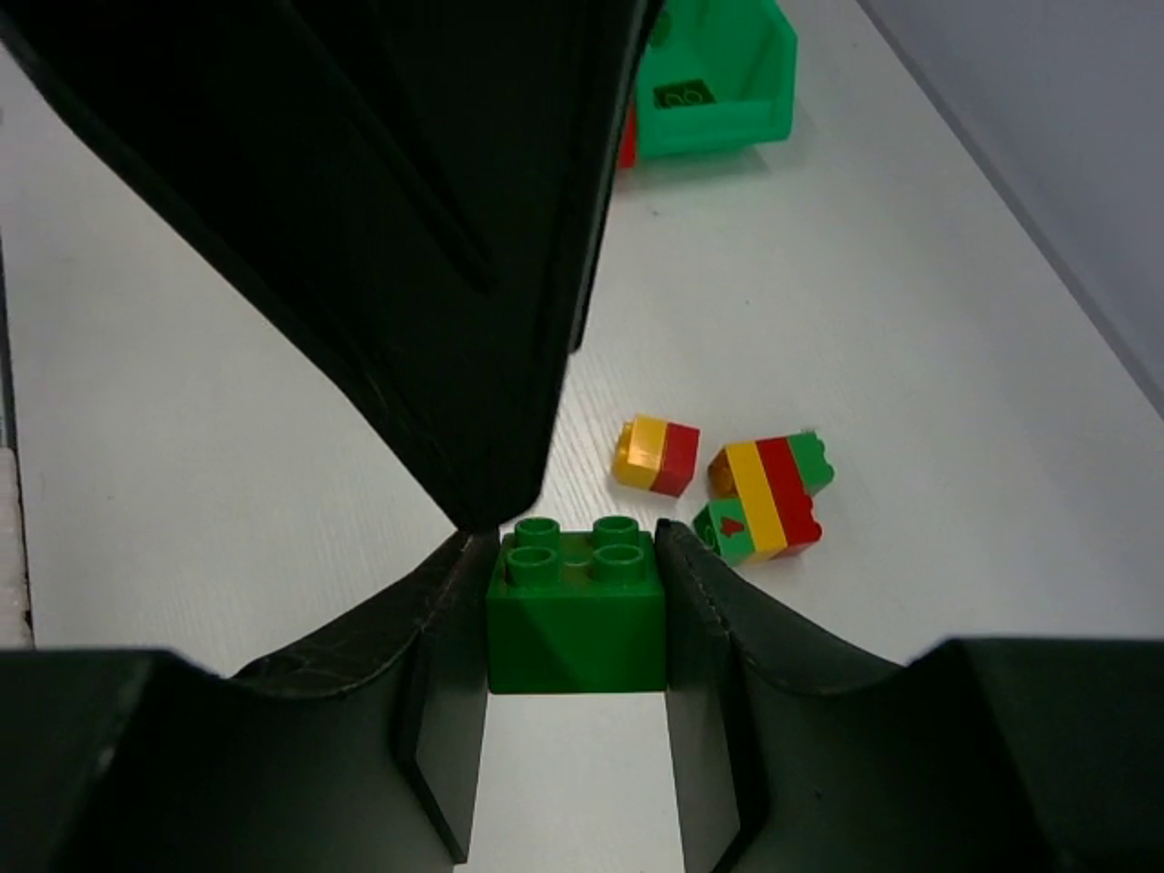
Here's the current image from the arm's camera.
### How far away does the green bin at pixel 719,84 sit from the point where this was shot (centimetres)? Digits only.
56.0

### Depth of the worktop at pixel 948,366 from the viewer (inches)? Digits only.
19.1

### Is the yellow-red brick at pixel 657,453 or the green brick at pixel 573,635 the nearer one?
green brick

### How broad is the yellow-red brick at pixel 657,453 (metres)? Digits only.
0.045

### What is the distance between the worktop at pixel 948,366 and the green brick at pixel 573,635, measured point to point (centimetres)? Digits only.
44.9

